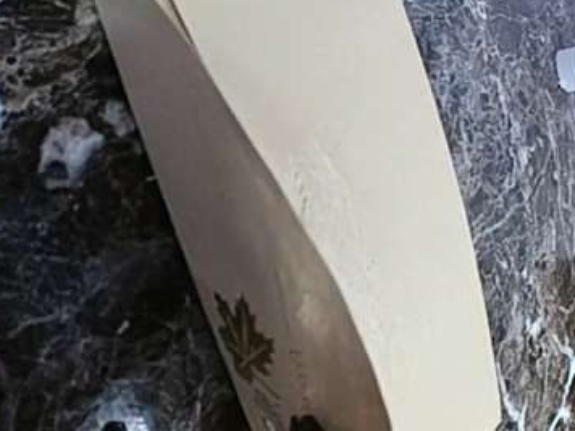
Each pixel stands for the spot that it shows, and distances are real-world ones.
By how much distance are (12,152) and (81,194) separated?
1.8 cm

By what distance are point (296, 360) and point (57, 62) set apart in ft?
0.258

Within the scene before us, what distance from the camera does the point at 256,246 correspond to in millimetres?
101

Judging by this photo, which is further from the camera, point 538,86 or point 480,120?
point 538,86

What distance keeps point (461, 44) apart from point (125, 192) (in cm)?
15.5

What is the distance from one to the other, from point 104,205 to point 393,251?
9.4 centimetres

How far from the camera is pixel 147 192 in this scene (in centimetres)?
12.3

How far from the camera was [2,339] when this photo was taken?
101mm

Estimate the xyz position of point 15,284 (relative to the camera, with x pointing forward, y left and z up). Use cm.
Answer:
(10.3, 5.5, -1.5)

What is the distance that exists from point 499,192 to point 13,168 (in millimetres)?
189

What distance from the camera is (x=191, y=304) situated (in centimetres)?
13.0

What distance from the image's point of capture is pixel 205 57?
0.130 m

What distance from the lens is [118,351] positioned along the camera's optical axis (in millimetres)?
118

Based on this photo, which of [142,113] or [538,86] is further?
[538,86]

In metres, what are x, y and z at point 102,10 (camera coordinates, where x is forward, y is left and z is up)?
(0.113, 0.041, 0.046)

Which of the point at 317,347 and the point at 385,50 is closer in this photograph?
the point at 317,347

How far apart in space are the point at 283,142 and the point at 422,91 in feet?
0.230

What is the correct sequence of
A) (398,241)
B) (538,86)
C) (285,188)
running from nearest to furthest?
(285,188) → (398,241) → (538,86)

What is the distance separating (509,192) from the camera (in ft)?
0.756

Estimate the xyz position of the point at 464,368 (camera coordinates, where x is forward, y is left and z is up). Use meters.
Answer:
(0.202, -0.069, -0.059)

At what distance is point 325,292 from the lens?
0.306ft

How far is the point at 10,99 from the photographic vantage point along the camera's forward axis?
0.103m

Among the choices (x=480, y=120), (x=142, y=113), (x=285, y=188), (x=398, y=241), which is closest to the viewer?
(x=142, y=113)
